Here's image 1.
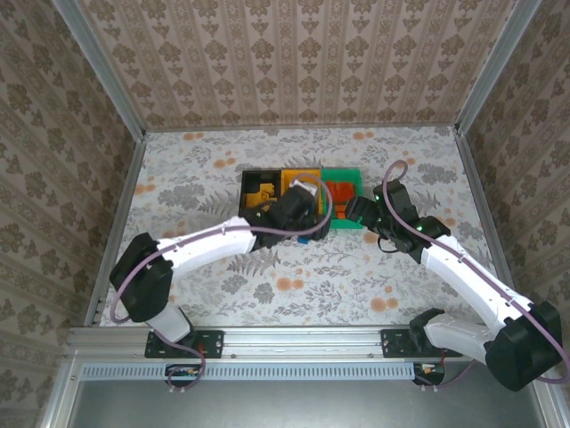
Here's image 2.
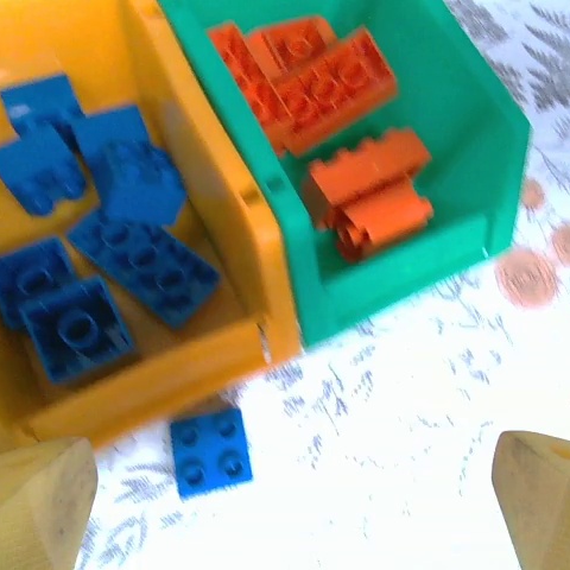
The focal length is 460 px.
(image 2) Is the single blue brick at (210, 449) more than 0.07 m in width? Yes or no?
No.
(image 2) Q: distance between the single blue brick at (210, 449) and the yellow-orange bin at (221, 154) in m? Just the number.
0.120
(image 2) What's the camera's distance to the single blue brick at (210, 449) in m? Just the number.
0.195
